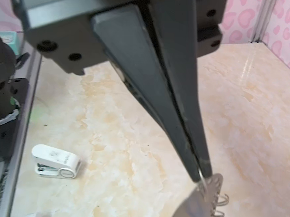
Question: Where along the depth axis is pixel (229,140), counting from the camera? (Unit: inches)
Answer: 17.5 in.

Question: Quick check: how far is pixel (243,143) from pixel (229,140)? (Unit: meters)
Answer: 0.029 m.

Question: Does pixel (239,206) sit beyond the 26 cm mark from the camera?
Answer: Yes.

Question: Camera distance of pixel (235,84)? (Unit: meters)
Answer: 0.580 m.

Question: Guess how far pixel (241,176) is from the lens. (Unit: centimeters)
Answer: 38.6 cm.

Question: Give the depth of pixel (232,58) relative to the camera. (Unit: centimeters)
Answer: 67.9 cm.

